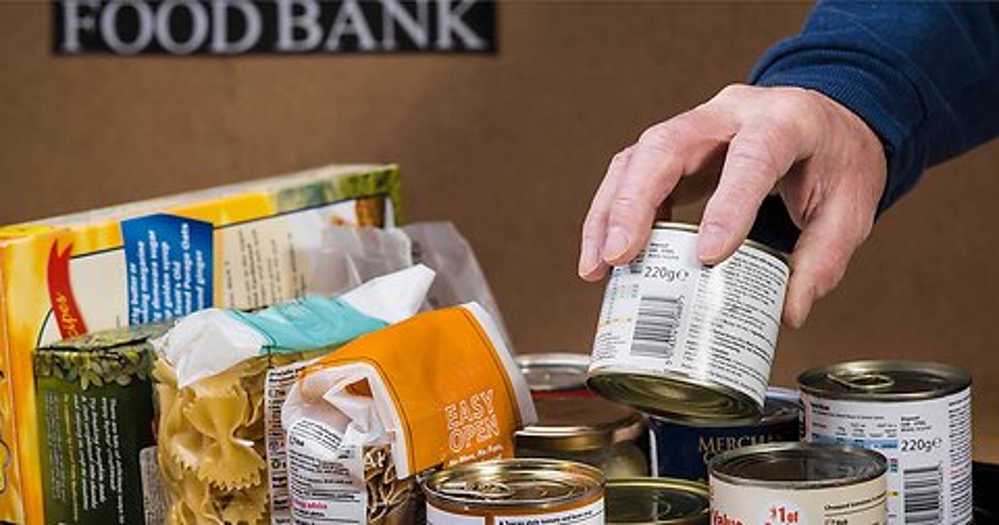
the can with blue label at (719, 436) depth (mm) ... 1100
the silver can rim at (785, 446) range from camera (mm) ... 1033
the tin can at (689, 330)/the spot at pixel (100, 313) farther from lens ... spot at pixel (100, 313)
